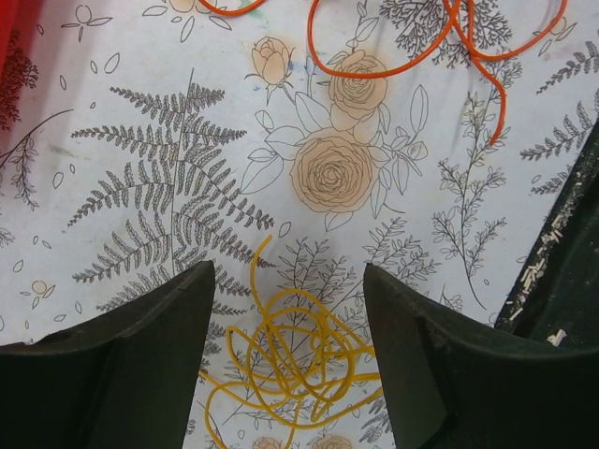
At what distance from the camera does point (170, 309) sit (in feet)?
0.320

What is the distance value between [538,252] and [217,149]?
0.613 ft

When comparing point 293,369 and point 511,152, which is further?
point 293,369

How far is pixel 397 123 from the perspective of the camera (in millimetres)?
169

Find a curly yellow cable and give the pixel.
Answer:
(299,351)

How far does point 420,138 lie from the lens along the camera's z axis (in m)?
0.171

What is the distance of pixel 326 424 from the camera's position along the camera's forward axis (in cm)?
22.1

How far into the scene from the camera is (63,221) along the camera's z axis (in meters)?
0.176

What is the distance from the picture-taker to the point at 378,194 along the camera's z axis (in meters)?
0.179

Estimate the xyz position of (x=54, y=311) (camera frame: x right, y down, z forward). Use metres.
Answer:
(-0.125, 0.044, 0.191)

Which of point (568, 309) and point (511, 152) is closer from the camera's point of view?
point (511, 152)

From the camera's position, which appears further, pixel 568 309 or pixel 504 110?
pixel 568 309

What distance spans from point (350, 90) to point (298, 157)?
3.8cm

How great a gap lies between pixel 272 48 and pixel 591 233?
190 mm

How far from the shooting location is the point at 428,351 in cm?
8.0

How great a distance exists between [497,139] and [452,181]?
0.028 meters

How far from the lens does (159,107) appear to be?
162 mm

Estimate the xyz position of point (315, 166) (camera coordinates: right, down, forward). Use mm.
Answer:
(11, -29, 173)
